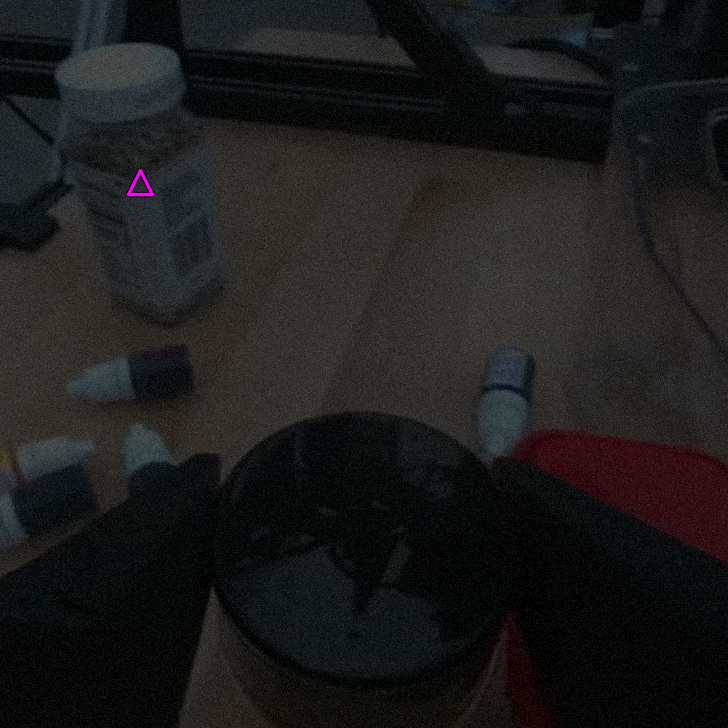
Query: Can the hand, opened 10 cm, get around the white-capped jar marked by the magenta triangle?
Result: yes
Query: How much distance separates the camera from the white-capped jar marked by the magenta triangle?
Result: 25.3 cm
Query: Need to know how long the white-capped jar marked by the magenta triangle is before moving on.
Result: 11.1 cm
